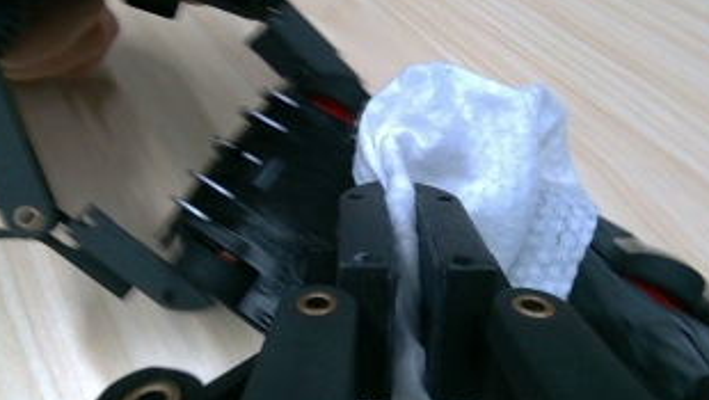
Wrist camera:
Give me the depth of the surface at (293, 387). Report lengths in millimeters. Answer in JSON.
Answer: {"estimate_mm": 54}
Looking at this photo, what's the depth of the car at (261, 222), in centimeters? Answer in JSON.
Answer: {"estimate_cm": 12.2}
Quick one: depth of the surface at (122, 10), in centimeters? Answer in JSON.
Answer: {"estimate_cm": 24.0}
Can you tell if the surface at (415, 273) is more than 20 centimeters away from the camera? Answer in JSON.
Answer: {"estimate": false}
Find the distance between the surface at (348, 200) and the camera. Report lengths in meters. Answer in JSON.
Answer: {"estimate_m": 0.093}
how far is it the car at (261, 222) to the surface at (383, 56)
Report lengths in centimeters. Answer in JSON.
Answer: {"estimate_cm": 11.8}
